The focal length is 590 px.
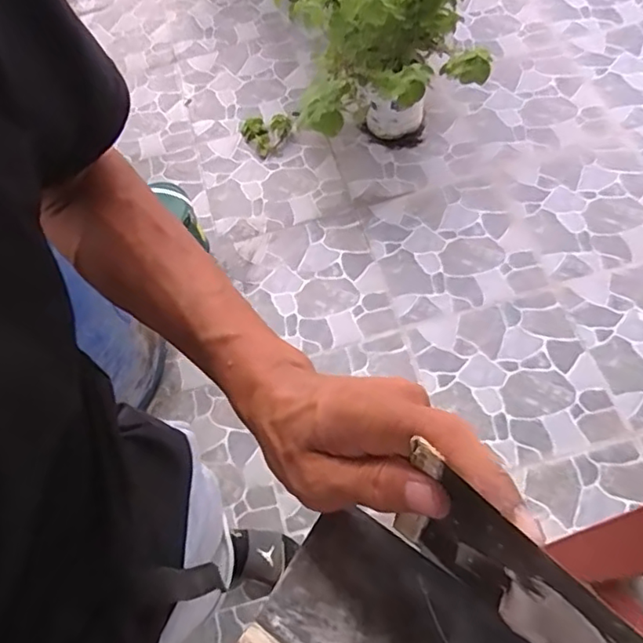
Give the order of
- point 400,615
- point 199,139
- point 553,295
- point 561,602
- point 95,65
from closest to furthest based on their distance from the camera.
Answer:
point 561,602 < point 400,615 < point 95,65 < point 553,295 < point 199,139

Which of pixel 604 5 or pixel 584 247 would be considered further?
pixel 604 5

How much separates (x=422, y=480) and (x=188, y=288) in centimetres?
18.2

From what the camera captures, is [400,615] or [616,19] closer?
[400,615]

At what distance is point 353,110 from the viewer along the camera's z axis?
150.6 cm

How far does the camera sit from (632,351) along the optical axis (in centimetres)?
137.5

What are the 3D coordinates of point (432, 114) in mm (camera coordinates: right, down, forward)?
(317, -596, 1705)

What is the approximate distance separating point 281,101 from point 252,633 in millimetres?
1654

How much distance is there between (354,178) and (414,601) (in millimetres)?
1435

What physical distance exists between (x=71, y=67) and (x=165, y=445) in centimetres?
29.2

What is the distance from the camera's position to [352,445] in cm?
24.7

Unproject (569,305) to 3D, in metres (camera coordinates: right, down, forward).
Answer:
(0.591, -0.039, 1.430)

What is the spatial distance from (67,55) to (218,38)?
1.686 m

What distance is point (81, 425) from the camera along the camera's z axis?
329 mm

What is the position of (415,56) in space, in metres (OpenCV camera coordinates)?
(0.222, -0.635, 1.411)

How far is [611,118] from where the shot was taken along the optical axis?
5.449 feet

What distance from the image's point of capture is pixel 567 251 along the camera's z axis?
1489 mm

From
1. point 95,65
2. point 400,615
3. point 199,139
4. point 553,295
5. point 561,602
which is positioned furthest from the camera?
point 199,139

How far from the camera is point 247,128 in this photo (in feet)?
5.542

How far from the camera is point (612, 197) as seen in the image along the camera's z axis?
154.9cm

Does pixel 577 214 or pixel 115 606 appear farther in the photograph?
pixel 577 214

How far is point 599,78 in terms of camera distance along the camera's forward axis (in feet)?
5.543

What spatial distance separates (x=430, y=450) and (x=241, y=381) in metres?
0.130
